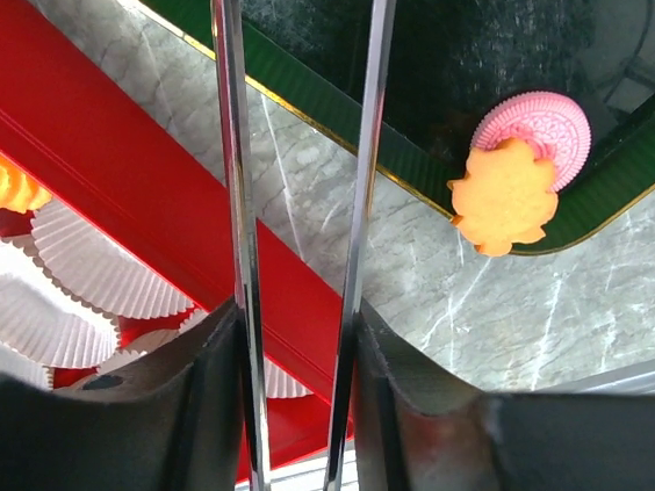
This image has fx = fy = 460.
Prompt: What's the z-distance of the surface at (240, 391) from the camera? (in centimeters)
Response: 12.2 centimeters

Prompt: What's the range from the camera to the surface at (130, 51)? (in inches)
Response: 6.6 inches

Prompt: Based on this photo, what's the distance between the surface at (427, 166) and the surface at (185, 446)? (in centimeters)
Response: 14.1 centimeters

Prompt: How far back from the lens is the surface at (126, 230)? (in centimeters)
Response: 14.3 centimeters

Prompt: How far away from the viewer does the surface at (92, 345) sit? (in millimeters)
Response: 240 millimeters

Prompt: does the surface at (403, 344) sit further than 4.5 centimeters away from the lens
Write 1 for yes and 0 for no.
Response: 1

